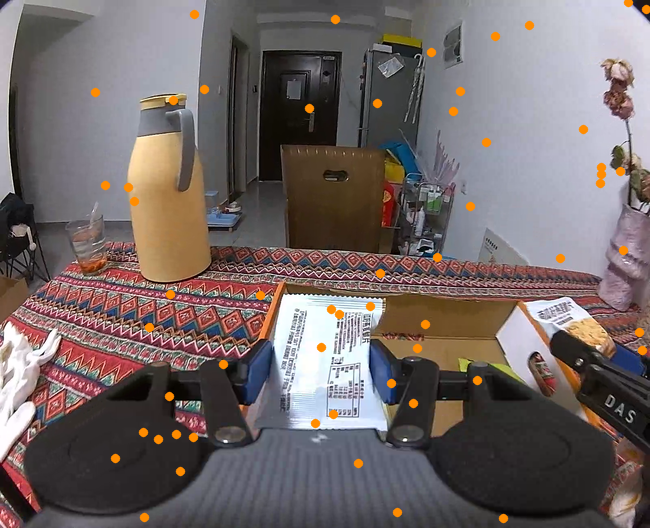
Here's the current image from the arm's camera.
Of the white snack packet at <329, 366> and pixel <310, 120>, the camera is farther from pixel <310, 120>.
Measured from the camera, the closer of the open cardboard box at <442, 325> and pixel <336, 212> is the open cardboard box at <442, 325>.
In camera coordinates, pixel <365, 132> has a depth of 268 cm.
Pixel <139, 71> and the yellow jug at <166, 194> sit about 268 cm from each other.
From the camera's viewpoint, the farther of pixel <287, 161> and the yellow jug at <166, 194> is pixel <287, 161>.
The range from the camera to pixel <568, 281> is 56 cm.
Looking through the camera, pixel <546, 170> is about 90 cm away.
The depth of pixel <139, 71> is 193 cm.
